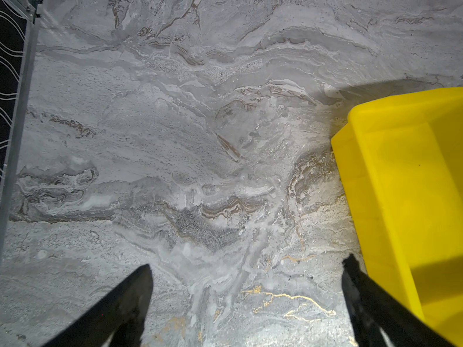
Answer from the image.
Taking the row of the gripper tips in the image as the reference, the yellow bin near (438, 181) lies above it.
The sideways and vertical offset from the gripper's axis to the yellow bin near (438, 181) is 11 inches right and 2 inches down.
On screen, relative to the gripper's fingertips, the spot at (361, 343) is lower.
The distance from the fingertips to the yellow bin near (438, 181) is 13 inches.
